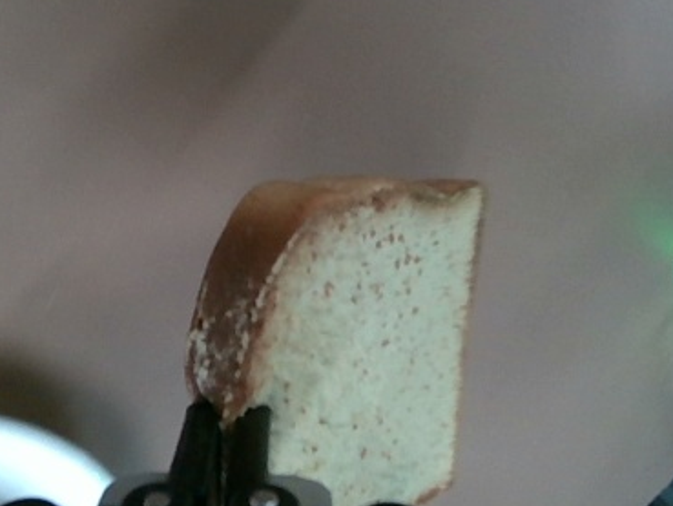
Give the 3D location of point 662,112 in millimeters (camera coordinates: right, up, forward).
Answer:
(187, 81, 414)

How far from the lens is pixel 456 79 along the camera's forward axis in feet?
1.085

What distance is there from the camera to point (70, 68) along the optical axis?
0.797ft

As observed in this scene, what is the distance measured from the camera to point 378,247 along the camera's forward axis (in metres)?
0.176

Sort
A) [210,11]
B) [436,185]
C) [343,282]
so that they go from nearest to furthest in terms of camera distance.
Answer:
[343,282] → [436,185] → [210,11]

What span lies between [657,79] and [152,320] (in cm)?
30.2

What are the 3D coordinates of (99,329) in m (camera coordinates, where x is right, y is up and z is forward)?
(-0.102, -0.033, 0.301)

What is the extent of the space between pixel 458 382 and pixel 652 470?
0.494 metres

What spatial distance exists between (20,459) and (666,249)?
40.7 centimetres

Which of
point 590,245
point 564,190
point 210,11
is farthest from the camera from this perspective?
point 590,245

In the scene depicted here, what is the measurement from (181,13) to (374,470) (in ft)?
0.563

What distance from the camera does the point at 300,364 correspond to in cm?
16.6

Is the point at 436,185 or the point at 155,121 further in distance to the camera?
the point at 155,121

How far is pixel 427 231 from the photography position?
18.8 cm

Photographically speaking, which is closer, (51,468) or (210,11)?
(210,11)

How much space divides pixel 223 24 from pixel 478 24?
0.408 feet

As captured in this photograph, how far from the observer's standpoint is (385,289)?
0.182m

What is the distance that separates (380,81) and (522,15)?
0.261 ft

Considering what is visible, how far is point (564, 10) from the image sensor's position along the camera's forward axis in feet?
1.123

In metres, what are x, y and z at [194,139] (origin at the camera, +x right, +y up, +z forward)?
(-0.058, 0.046, 0.280)

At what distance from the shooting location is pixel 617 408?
0.552 meters

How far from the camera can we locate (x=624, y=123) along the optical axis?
0.403 m
